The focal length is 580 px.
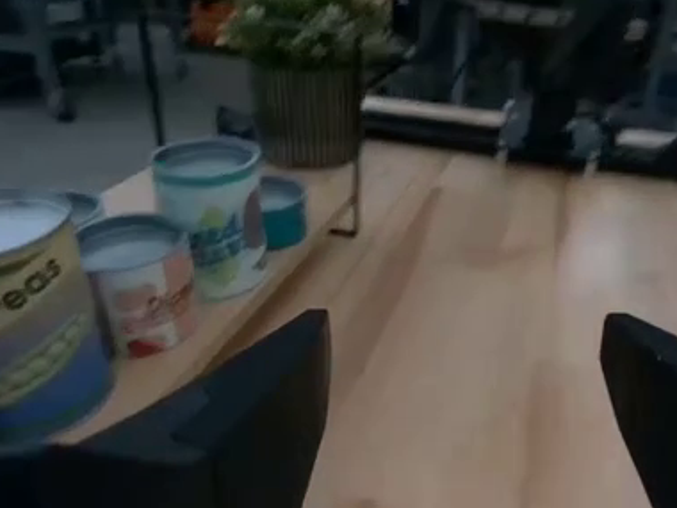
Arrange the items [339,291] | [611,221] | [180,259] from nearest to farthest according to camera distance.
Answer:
[180,259], [339,291], [611,221]

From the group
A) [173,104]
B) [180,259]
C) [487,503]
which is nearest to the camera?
[487,503]

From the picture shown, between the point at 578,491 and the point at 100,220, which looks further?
the point at 100,220

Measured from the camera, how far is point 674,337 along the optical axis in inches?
3.43

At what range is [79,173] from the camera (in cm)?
286.9

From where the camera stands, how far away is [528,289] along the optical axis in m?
0.465

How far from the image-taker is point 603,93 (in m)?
0.370

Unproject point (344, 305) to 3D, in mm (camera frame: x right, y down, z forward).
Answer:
(6, 40, 455)

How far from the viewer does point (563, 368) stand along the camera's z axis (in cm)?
38.2

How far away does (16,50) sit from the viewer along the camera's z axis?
3885 millimetres

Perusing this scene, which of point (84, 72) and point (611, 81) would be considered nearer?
point (611, 81)

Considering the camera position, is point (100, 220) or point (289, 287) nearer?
point (100, 220)

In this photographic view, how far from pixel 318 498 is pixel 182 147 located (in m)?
0.230

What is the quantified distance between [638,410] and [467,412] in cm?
27.7

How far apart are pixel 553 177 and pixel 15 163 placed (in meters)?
2.947

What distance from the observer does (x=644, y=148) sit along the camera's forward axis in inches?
26.20

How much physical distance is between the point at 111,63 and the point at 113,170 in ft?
6.644

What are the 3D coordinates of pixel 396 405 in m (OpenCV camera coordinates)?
(0.037, 0.095, 0.362)

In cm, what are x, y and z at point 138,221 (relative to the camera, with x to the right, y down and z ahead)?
(-11.6, -1.9, 36.0)

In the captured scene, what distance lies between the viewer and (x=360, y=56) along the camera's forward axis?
25.16 inches

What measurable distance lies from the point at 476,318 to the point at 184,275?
216 mm

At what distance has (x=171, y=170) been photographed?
1.222 feet

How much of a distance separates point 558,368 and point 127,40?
4819 mm
